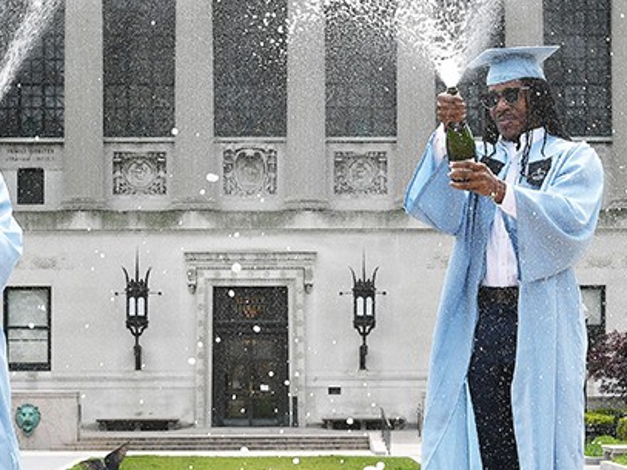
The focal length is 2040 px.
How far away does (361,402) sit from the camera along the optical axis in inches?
2552

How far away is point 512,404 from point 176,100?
57.4m

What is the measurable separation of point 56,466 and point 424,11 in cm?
2897

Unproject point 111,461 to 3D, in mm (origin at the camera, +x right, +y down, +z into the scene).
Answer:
(-1575, 1768, 15879)

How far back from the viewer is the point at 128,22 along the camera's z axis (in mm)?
68011

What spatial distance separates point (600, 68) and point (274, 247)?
498 inches

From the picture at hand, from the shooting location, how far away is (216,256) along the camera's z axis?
65976 mm

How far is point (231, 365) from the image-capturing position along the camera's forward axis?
66.0 meters

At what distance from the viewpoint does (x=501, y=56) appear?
10649 millimetres

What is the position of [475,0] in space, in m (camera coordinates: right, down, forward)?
(4.72, -6.84, 59.48)

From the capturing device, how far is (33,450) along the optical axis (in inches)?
2127

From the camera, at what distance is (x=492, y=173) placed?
9.80 meters

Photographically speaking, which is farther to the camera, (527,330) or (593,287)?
(593,287)

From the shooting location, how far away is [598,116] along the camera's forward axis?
6852 centimetres

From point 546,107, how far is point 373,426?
5431 cm

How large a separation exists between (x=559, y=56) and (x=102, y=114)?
50.9ft

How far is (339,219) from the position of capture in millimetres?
66384

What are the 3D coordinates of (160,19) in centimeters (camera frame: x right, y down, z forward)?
(-509, -720, 6796)

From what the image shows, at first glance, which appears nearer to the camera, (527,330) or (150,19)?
(527,330)

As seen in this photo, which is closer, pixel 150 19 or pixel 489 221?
pixel 489 221

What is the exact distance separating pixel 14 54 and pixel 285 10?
54842 mm
